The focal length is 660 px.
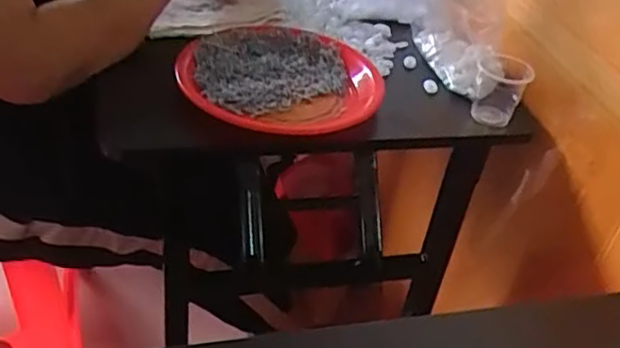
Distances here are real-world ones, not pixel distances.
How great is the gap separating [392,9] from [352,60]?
175mm

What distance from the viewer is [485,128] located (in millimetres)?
781

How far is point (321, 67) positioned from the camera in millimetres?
842

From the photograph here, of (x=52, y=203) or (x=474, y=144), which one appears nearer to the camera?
(x=474, y=144)

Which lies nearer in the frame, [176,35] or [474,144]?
[474,144]

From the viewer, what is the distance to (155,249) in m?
1.020

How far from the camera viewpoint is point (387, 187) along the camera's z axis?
55.66 inches

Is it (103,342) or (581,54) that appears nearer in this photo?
(581,54)

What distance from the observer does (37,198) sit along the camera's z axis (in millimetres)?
874

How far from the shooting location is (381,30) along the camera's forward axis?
94.9 cm

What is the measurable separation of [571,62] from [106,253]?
71.2cm

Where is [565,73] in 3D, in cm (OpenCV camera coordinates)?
(31.3, -12.3, 80.8)

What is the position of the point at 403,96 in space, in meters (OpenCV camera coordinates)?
(0.118, -0.098, 0.832)

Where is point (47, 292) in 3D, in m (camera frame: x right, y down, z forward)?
(-0.431, 0.196, 1.082)

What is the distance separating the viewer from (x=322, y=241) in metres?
1.403

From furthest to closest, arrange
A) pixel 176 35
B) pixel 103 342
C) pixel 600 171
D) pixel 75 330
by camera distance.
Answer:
pixel 103 342, pixel 75 330, pixel 176 35, pixel 600 171

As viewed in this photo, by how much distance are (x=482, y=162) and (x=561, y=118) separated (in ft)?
0.379

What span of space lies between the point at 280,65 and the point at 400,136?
0.602 feet

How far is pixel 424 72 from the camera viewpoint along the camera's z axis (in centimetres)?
87.8

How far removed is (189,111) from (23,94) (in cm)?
19.2

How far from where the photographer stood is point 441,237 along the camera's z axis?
2.997 ft

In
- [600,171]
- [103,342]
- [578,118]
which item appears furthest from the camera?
[103,342]

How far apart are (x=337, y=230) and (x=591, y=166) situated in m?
0.701
